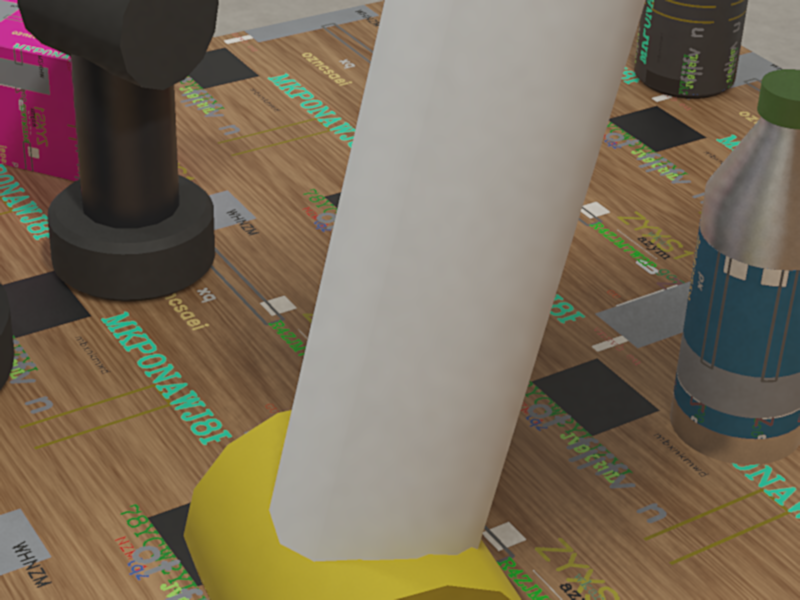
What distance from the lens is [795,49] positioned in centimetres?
314.2

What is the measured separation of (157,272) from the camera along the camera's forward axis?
33.41 inches

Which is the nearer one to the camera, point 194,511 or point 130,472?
point 194,511

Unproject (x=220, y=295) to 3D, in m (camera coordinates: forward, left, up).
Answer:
(0.866, 0.093, 0.002)

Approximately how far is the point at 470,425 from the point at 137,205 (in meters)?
0.424

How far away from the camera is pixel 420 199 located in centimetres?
42.3

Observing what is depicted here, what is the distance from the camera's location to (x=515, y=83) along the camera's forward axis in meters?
0.405

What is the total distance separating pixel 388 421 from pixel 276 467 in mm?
72

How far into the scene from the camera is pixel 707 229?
723mm

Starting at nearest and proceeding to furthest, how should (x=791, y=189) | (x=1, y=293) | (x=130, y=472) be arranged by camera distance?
1. (x=791, y=189)
2. (x=130, y=472)
3. (x=1, y=293)

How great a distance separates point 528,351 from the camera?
0.458 m

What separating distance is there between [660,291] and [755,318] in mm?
163

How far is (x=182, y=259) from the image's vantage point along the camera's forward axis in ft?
2.801

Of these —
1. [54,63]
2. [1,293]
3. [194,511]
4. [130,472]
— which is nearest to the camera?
[194,511]

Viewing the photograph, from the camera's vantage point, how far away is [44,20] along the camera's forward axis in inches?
31.46

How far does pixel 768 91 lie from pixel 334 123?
39.2cm

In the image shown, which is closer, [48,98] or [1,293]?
[1,293]

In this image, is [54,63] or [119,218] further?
[54,63]

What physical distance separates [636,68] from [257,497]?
649 mm

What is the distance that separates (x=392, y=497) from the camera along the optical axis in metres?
0.464

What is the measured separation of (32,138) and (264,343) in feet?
0.715

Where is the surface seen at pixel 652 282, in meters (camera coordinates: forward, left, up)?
(0.891, -0.134, 0.009)

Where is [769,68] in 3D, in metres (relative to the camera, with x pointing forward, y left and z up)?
(1.117, -0.246, 0.154)
